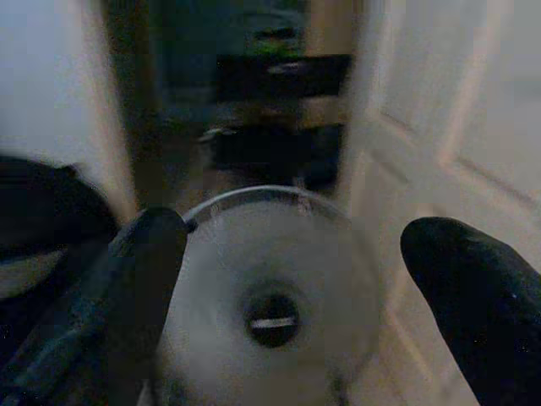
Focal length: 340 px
Find the distance between the fan at 270,314 and the camera. Round it.
about 57 centimetres

Looking at this photo, is point 140,359 or point 252,81 farther from where the picture was taken?
point 252,81

Between point 448,161 and point 11,184, what's closest to the camera?
point 11,184

How much distance lies between the fan at 270,314 and point 252,81, point to point? Round it.
about 55 centimetres

